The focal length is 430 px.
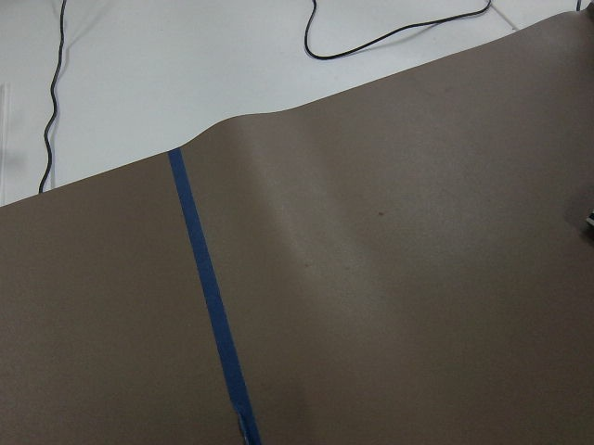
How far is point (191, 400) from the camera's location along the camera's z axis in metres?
0.242

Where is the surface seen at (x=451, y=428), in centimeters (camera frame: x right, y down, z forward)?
(7.9, 10.4, 22.1)

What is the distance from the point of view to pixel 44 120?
20.75 inches

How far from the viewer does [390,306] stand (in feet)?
0.841

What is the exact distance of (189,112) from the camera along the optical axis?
508 millimetres

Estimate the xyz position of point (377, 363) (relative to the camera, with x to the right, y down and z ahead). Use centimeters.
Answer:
(4.4, 7.7, 24.1)

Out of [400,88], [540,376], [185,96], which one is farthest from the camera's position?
[185,96]

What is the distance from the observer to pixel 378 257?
27.3 cm

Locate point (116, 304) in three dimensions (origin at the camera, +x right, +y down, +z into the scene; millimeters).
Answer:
(-116, 51, 277)

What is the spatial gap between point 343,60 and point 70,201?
0.356 metres

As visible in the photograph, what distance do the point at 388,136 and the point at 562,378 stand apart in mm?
190

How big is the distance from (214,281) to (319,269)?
6.8 cm

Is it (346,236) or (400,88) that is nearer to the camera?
(346,236)

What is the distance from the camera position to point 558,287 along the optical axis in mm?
251

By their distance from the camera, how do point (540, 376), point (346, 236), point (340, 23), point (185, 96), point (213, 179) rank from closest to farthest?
point (540, 376), point (346, 236), point (213, 179), point (185, 96), point (340, 23)

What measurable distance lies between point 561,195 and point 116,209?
307 mm

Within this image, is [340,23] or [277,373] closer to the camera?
[277,373]

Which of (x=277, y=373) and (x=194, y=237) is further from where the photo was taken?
(x=194, y=237)

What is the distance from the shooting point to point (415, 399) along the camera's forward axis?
0.230 meters

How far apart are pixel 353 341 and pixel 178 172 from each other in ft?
0.586

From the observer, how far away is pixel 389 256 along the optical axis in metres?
0.273

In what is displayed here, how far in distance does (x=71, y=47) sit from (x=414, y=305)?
1.926 feet

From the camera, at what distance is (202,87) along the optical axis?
0.528 m
